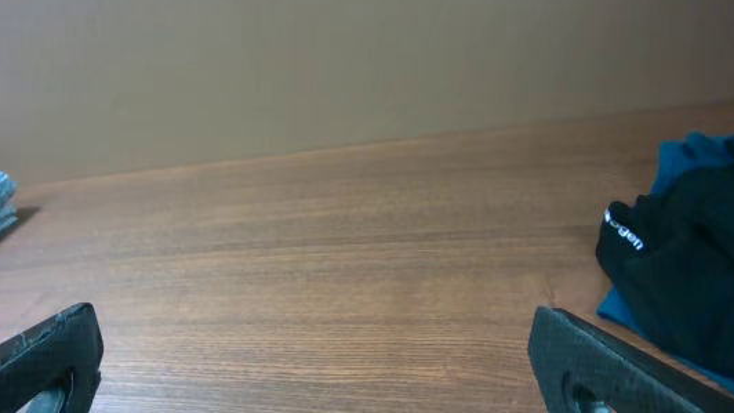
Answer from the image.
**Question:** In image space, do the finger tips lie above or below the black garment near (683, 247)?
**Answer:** below

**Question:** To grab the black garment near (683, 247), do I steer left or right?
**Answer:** right

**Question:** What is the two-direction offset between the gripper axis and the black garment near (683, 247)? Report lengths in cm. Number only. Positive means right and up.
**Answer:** 23.4, -10.1

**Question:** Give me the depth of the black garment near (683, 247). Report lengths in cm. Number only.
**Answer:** 29.1

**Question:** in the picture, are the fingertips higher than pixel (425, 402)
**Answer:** yes

